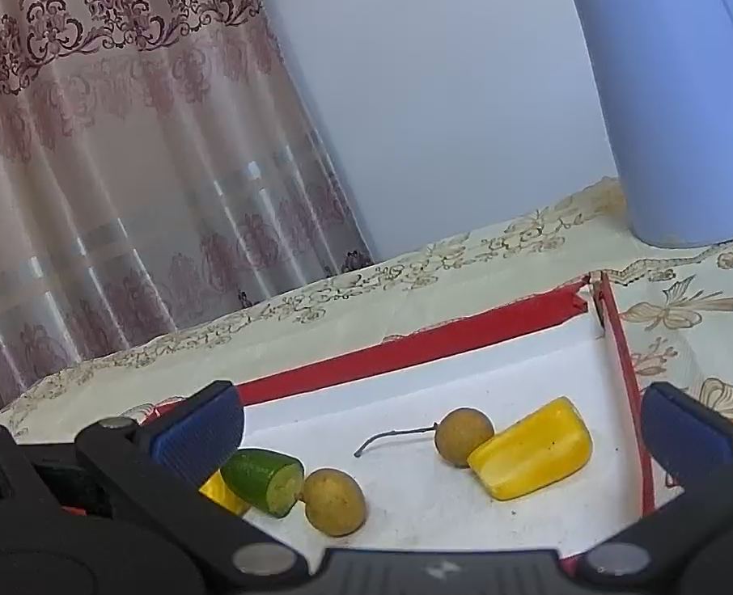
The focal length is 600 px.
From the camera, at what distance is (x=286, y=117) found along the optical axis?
1.422 meters

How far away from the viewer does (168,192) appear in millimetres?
1193

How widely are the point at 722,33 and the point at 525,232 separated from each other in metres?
0.282

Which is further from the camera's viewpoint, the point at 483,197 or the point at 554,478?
the point at 483,197

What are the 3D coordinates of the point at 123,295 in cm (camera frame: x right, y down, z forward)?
(-49.0, 0.4, 114.8)

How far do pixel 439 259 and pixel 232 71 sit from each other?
952 millimetres

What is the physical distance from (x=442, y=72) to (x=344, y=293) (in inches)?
29.58

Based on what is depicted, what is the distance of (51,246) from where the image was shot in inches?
41.09

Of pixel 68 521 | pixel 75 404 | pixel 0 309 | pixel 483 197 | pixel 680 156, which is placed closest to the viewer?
pixel 68 521

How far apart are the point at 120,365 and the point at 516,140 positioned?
863 millimetres

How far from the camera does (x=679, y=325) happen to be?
0.294 m

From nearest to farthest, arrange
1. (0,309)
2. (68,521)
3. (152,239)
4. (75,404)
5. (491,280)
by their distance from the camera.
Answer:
(68,521) → (491,280) → (75,404) → (0,309) → (152,239)

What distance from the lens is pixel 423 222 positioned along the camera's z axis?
4.548 ft

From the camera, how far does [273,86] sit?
1395 millimetres

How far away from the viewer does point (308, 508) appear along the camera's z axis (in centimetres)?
25.6

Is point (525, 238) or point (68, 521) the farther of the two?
point (525, 238)

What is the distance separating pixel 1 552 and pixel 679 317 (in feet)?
1.067

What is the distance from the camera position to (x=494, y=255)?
21.53 inches

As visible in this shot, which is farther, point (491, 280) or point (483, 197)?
point (483, 197)

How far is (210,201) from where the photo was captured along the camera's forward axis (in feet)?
4.213

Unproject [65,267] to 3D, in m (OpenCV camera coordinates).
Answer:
(-0.586, -0.046, 1.065)

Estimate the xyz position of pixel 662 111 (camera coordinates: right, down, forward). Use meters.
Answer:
(0.198, -0.124, 0.357)

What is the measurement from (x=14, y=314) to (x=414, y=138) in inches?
36.00
